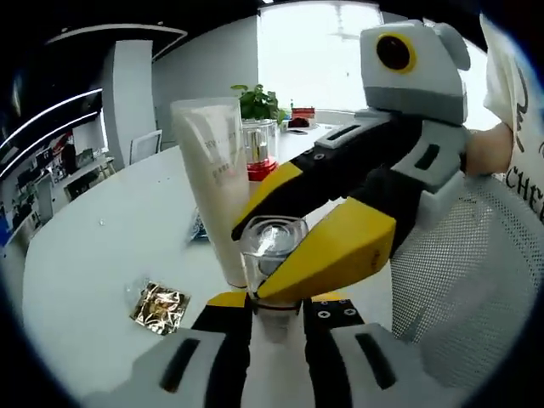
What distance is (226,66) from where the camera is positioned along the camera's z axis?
2.020m

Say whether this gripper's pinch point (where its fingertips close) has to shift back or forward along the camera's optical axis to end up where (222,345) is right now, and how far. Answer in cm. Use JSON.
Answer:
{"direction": "back", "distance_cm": 7.3}

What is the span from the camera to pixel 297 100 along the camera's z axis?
2094 millimetres

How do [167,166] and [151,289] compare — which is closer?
[151,289]

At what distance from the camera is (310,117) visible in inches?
57.27

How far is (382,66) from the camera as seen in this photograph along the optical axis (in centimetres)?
7.0

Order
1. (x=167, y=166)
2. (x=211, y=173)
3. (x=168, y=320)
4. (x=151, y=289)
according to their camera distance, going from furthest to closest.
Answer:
(x=167, y=166), (x=151, y=289), (x=168, y=320), (x=211, y=173)

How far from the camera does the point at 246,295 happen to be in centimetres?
9.6

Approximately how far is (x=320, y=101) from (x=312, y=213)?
2217 mm

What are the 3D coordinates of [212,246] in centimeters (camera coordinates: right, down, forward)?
(-4.7, 3.1, 12.5)

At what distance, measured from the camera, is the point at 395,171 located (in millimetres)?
57

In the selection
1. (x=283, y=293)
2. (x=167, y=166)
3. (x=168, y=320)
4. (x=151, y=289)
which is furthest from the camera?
(x=167, y=166)

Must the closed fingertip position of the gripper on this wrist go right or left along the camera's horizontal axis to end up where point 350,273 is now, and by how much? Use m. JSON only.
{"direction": "right", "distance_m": 0.025}

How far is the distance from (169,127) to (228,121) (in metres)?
3.582

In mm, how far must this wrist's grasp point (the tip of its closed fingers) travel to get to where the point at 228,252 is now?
36

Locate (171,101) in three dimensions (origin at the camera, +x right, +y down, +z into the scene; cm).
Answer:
(-190.8, -185.8, 247.8)

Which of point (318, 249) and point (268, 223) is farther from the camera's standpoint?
point (268, 223)

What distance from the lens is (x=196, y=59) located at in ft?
6.638

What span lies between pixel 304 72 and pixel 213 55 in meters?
1.465

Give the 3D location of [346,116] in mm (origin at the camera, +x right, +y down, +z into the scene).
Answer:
(891, -1096, 1963)

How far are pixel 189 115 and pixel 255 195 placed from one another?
55 millimetres

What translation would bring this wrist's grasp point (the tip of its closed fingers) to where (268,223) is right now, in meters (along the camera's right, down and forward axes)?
(-0.001, -0.041, -0.040)

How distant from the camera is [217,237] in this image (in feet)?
0.382

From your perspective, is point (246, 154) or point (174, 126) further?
point (246, 154)

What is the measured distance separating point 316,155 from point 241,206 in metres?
0.063

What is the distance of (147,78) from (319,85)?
8.453ft

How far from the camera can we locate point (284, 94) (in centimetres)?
209.7
